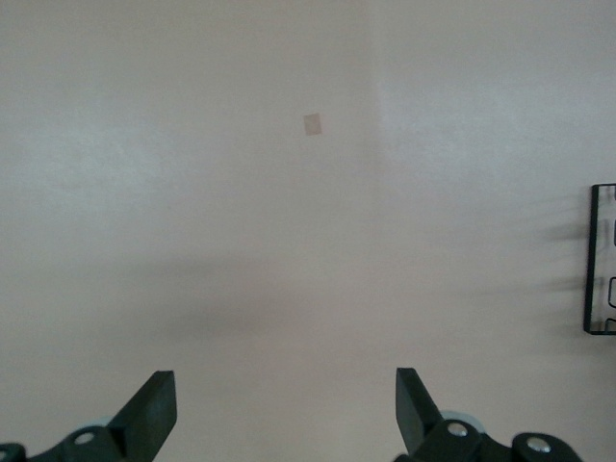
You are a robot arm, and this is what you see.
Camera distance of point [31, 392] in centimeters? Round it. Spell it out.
sixty-two centimetres

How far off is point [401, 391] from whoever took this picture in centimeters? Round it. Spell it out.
fourteen centimetres

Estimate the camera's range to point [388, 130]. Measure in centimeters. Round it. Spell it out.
fifty-five centimetres

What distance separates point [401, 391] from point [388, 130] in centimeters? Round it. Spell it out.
forty-seven centimetres

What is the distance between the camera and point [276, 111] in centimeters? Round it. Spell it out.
fifty-five centimetres

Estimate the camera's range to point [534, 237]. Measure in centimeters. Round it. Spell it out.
fifty-six centimetres

